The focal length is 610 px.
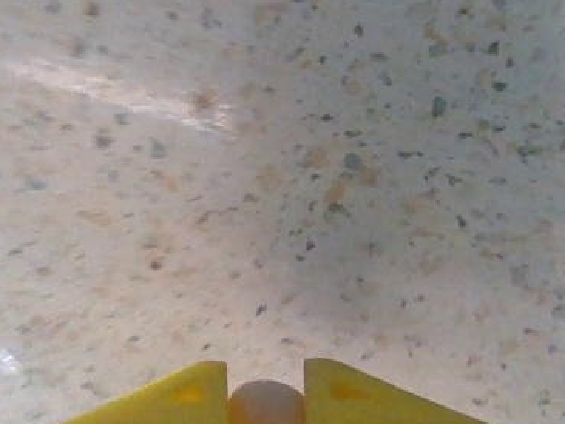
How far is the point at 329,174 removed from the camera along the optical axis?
99 millimetres

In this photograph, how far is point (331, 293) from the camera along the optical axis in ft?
0.369

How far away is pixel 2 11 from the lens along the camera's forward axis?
9.2 centimetres

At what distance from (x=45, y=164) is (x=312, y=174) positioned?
4.8 cm

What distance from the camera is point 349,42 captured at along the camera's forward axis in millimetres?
86

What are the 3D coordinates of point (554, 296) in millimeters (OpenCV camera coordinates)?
(46, 14, 104)

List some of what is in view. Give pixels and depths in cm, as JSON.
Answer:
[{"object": "speckled table", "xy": [303, 25], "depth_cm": 8.5}]

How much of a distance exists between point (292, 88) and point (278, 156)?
0.012 meters

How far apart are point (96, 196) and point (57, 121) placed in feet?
0.051

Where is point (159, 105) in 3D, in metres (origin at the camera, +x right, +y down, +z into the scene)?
(-0.020, -0.017, 0.097)

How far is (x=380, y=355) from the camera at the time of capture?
0.390ft

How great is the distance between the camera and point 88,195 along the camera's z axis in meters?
0.109

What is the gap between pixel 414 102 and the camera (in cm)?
8.9

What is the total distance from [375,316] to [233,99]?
49 millimetres

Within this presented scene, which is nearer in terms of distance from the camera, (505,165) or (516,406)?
(505,165)

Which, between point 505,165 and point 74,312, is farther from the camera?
point 74,312

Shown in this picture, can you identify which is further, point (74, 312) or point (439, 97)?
point (74, 312)

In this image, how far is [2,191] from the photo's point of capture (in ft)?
0.369
